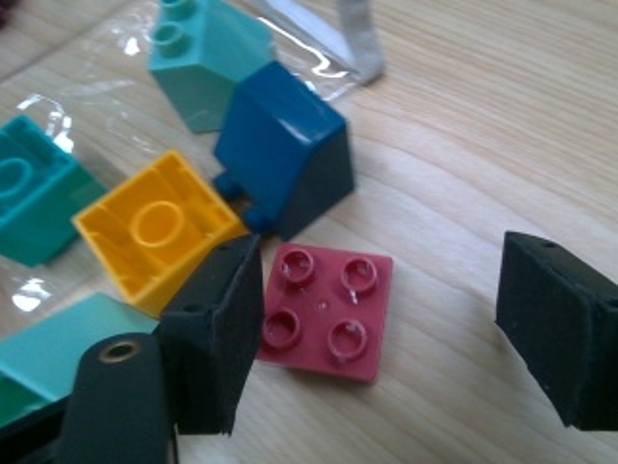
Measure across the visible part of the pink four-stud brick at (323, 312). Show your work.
Physical size ≈ 2.9 cm
Opposite edges: (315, 371), (333, 250)
Size in pixels = √((333 − 315)² + (371 − 250)²) = 122 px
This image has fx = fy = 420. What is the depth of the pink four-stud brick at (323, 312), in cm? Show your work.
Depth = focal length × physical size ÷ size in pixels = 420 × 2.9 ÷ 122 = 10.0 cm
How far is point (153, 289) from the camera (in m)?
0.097
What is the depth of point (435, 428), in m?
0.100
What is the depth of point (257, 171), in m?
0.112
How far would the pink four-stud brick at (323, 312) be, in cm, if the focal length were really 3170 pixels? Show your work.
Depth = focal length × physical size ÷ size in pixels = 3170 × 2.9 ÷ 122 = 75.4 cm
